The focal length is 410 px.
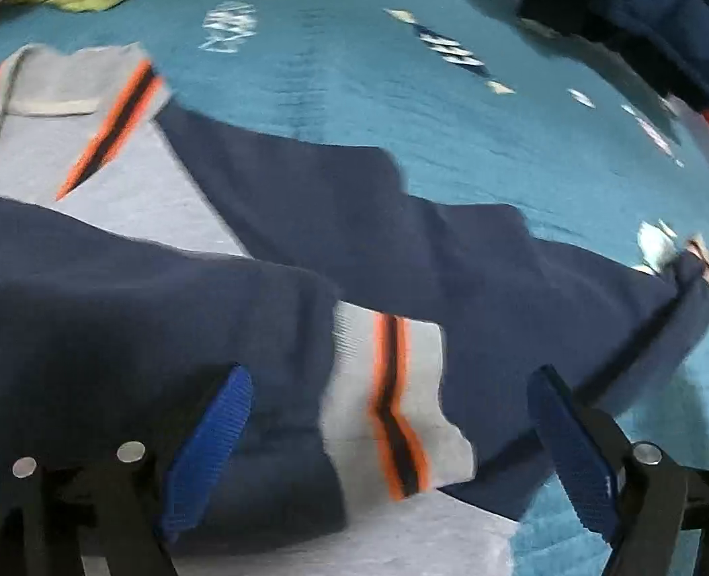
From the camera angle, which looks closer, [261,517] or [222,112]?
[261,517]

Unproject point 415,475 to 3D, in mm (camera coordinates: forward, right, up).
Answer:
(152, 23, -76)

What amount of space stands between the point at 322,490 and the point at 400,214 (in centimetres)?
14.8

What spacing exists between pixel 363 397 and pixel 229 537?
7.7cm

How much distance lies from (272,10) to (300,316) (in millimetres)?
306

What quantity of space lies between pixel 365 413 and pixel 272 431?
0.038m

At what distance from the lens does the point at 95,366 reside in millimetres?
125

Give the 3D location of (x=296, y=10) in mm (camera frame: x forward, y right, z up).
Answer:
(321, -61, 258)

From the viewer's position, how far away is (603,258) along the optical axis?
0.934 ft

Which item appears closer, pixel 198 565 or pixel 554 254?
pixel 198 565

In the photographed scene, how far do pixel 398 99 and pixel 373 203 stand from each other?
12.6cm

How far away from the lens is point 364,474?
0.147 meters

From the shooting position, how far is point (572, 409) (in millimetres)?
84

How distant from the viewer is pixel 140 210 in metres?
0.171

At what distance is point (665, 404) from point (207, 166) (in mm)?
351

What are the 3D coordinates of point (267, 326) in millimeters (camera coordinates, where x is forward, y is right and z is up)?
(157, -34, -15)

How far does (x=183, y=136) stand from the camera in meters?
0.199

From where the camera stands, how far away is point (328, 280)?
175mm

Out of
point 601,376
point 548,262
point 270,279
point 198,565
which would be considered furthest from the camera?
point 548,262

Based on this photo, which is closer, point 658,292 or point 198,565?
point 198,565

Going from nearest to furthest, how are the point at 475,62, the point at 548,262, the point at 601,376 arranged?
the point at 601,376, the point at 548,262, the point at 475,62

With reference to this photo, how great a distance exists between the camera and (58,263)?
0.141m

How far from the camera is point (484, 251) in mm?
237
